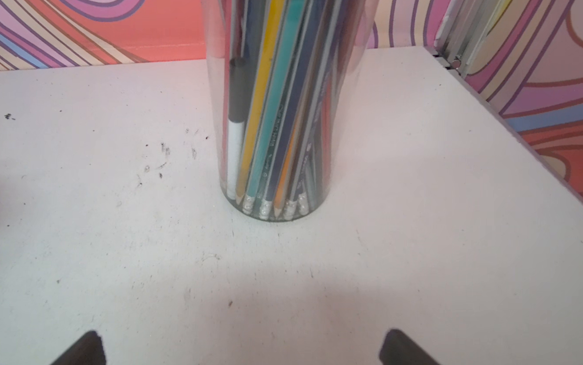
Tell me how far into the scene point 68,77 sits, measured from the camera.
About 31.1 cm.
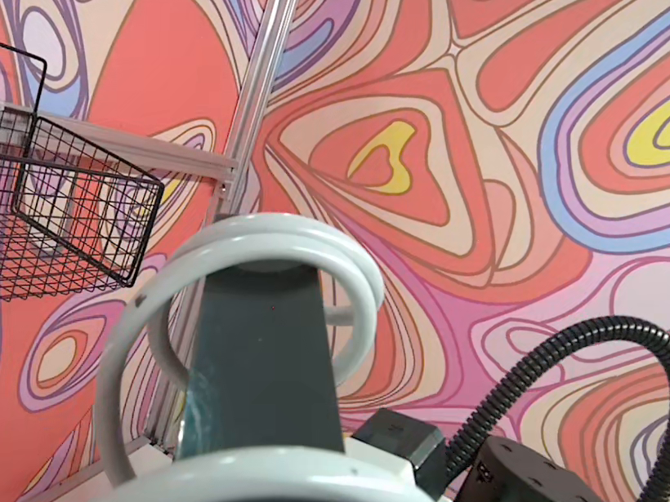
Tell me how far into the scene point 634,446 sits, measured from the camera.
About 71.8 cm.
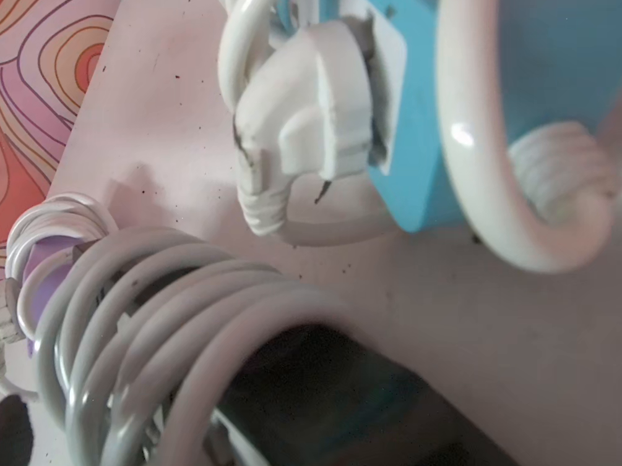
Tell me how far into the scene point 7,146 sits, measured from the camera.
About 57.0 cm.
